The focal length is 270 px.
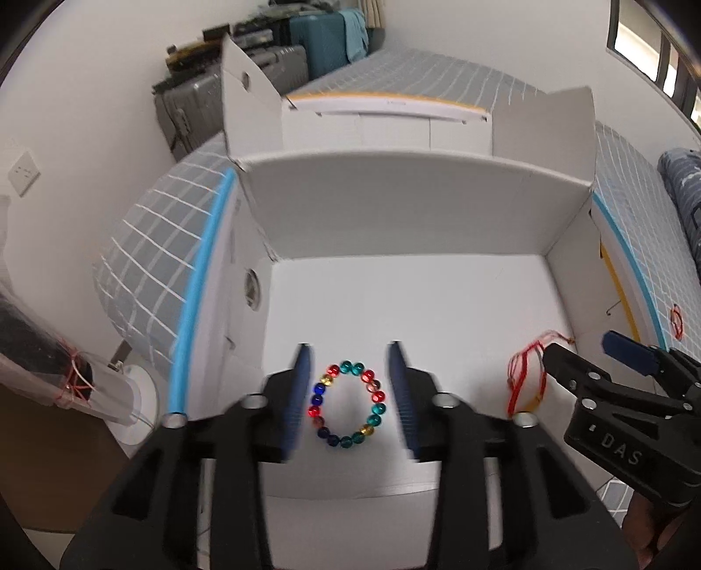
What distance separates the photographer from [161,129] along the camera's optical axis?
566 mm

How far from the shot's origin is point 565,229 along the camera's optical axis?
22.7 cm

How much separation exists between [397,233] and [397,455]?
191mm

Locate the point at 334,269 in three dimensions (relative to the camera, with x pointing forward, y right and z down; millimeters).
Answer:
(262, -13, -18)

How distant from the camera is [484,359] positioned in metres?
0.213

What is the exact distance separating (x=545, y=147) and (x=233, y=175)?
0.352 metres

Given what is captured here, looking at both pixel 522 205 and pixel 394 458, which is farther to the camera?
pixel 522 205

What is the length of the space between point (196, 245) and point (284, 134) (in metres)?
0.210

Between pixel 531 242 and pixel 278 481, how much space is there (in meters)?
0.343

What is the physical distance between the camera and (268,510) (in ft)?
0.498

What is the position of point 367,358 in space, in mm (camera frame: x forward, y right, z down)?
(218, 16, 58)

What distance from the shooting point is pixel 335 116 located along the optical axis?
1.127 ft

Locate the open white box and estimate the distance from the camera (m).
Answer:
(415, 205), 0.212 m

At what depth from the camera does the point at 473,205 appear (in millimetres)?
211

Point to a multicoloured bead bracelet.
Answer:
(347, 403)

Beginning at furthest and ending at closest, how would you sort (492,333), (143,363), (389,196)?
(143,363) > (492,333) > (389,196)

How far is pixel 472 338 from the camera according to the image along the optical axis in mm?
224

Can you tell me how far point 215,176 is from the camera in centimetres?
34.7

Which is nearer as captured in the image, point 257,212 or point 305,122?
point 257,212
